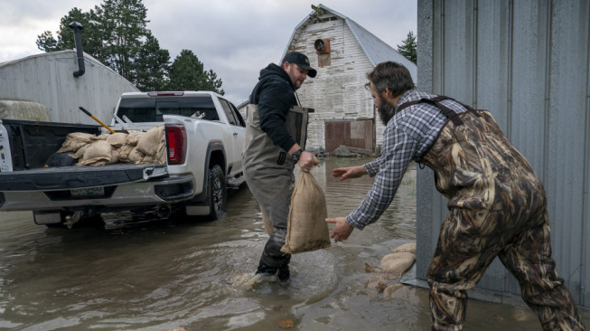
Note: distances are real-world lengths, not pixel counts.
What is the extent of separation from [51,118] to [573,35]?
1686cm

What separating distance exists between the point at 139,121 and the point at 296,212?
4.84 m

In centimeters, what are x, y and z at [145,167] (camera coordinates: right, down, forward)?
(-166, 2, 429)

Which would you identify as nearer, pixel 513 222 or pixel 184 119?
pixel 513 222

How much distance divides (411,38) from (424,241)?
45120mm

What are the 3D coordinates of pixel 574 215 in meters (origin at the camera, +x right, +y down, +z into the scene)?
(1.99, 0.36, 2.79)

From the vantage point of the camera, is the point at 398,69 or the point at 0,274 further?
the point at 0,274

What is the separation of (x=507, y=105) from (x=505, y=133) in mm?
213

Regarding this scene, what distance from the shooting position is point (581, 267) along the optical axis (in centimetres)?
281

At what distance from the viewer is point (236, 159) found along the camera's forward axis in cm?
735

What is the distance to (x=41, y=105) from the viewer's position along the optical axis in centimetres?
1435

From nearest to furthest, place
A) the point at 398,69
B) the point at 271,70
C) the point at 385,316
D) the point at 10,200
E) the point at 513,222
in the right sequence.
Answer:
the point at 513,222, the point at 398,69, the point at 385,316, the point at 271,70, the point at 10,200

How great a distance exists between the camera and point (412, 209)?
6681 mm

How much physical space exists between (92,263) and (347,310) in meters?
2.89

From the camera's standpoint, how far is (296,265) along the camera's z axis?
13.2 ft

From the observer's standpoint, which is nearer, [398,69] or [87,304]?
[398,69]

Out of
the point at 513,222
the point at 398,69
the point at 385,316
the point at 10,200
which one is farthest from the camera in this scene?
the point at 10,200

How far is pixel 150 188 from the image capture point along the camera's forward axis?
437 cm

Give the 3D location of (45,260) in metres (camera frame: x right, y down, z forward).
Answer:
(-2.83, 1.07, 4.36)

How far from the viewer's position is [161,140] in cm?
505

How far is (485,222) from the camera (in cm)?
189

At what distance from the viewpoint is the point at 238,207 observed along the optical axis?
715 centimetres

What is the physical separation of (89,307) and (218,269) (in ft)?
3.94
